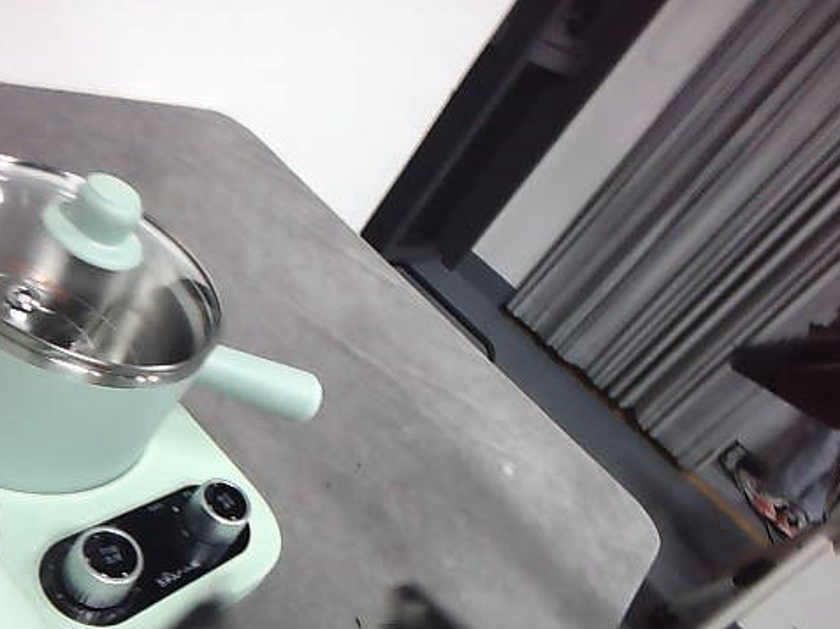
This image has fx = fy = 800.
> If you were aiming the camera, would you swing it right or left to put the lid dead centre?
left
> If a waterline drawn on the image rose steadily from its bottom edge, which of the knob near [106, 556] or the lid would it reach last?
the lid
